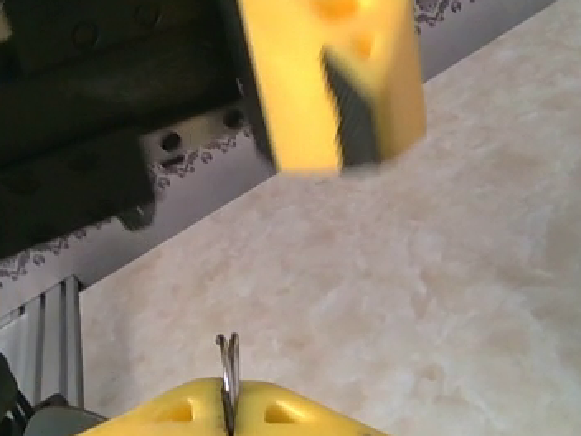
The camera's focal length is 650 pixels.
Input: Can you tell how far the surface at (558, 276) is from the camera?
Output: 18.2 in.
Input: What's the z-distance of the surface at (167, 329) from the camera?
Output: 24.1 in.
Input: Which sits in front relative to the camera, the surface at (383, 53) or the surface at (40, 50)?
Output: The surface at (383, 53).
Input: Estimate how far from the lens the surface at (484, 194) is.
Output: 22.3 in.
Input: I'd like the distance from the camera to the surface at (416, 344).
Output: 18.5 in.
Input: how far away is the surface at (271, 347) from the camera in this shot
Output: 21.0 in.
Input: How far apart, point to point, are the surface at (271, 347) and the surface at (40, 50)?
Output: 16.2 in.
Input: Taking depth into account, what's the distance between the surface at (167, 329) and the surface at (558, 276)?
Output: 13.3 in.
